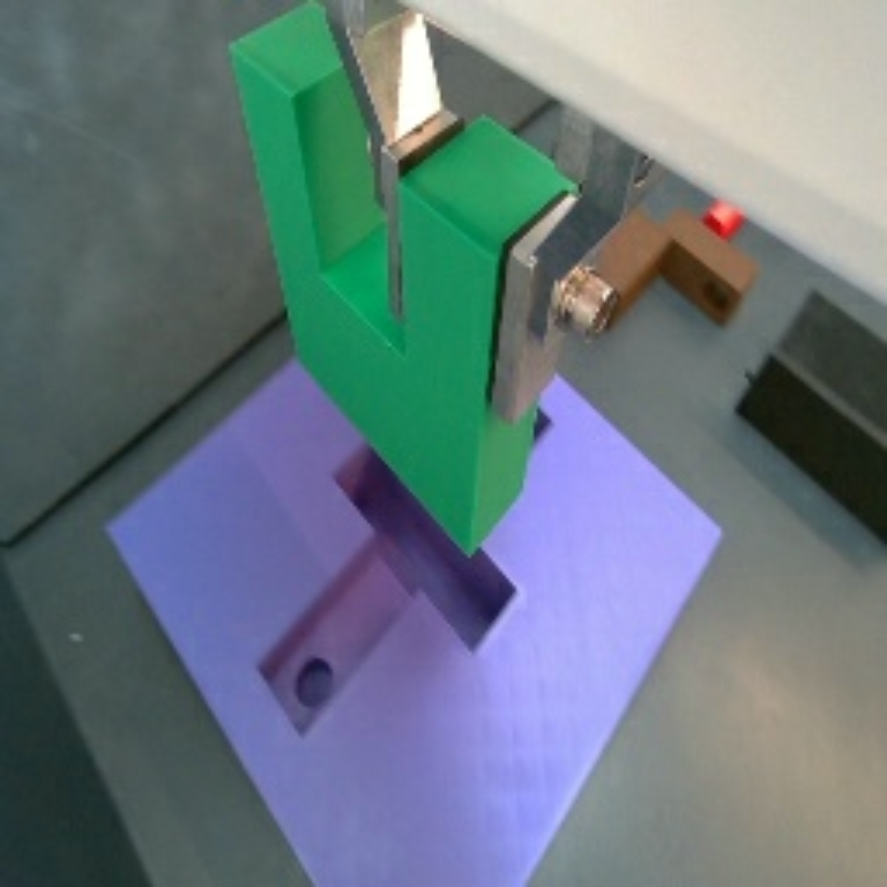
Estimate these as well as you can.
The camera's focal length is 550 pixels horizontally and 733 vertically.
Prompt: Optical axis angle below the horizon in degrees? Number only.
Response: 56

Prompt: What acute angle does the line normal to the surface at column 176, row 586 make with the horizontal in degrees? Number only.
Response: 90

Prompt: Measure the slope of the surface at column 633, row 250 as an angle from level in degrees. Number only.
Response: 1

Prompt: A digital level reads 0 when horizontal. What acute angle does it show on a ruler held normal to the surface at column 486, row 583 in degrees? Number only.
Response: 1

